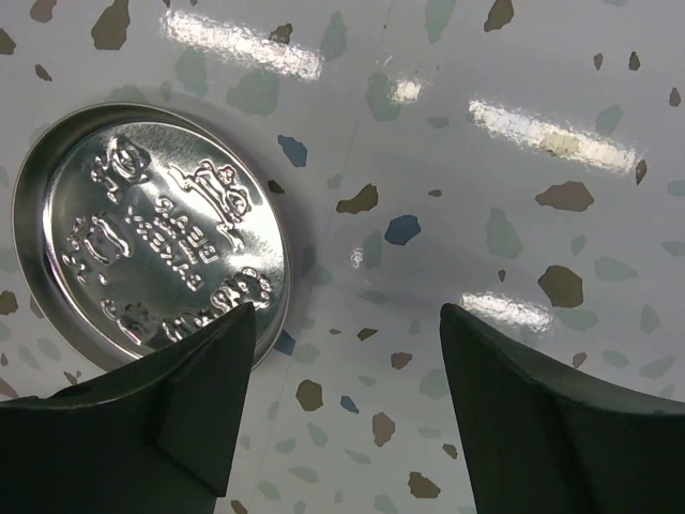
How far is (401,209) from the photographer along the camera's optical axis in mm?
177

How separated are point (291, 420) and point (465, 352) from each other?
13.7cm

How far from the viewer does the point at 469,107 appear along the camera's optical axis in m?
0.16

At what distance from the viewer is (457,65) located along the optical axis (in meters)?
0.16

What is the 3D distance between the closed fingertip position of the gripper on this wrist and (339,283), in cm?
4.4

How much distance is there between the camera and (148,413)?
0.07 metres

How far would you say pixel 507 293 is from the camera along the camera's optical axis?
0.593 ft

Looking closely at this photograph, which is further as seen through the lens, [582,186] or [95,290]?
[95,290]

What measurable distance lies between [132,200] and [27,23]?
0.09 metres

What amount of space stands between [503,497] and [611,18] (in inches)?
6.16

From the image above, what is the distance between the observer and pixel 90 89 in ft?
0.60

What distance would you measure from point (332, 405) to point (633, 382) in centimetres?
13.9

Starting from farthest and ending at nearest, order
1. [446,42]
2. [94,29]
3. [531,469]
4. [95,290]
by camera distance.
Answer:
[95,290] > [94,29] > [446,42] > [531,469]

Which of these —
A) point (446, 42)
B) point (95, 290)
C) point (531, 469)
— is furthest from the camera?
point (95, 290)

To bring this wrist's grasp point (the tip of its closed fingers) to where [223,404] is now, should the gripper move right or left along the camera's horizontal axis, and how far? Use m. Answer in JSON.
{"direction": "left", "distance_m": 0.032}

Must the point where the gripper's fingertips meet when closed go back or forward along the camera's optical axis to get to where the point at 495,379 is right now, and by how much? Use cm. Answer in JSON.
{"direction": "back", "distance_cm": 5.7}

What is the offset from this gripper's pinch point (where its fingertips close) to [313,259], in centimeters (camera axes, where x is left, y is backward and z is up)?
(1.6, -4.2, 2.0)

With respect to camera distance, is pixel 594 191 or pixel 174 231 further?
pixel 174 231

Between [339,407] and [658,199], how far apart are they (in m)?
0.17

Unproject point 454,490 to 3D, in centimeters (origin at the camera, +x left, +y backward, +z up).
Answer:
(-5.4, -21.8, -11.9)

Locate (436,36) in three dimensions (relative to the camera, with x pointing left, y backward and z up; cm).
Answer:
(-3.2, -15.5, 8.4)

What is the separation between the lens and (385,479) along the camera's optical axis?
8.80 inches

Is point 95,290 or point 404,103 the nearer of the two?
point 404,103

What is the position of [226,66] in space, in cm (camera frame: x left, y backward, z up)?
(5.1, -17.1, 8.1)

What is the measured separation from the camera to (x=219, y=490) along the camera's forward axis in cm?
10.7

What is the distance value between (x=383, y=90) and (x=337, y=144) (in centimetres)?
2.8

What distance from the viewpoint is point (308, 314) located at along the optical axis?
20.0 centimetres
